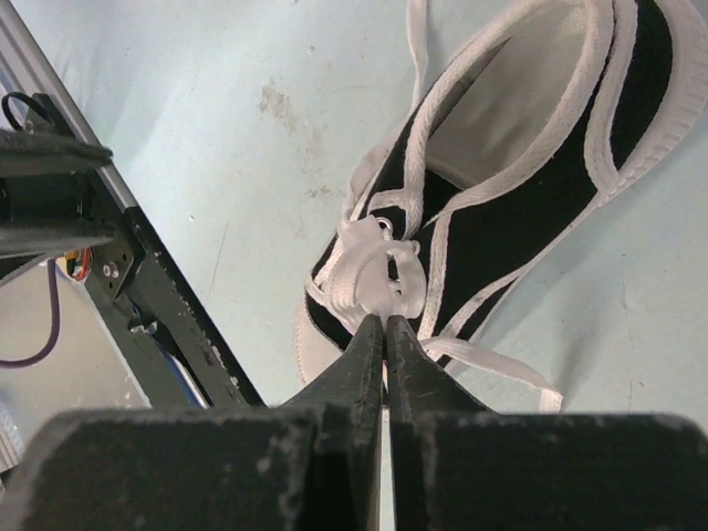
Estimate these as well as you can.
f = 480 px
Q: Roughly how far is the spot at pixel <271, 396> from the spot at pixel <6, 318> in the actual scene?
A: 462 millimeters
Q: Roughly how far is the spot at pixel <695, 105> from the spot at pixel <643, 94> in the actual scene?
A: 33 millimeters
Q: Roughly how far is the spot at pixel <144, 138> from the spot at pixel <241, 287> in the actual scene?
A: 147 millimeters
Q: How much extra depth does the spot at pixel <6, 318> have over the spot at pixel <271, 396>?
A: 270 millimeters
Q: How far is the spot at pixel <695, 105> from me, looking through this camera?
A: 151 millimeters
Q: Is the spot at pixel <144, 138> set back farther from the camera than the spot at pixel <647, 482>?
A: Yes
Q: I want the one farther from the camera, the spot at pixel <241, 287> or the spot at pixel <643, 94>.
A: The spot at pixel <241, 287>
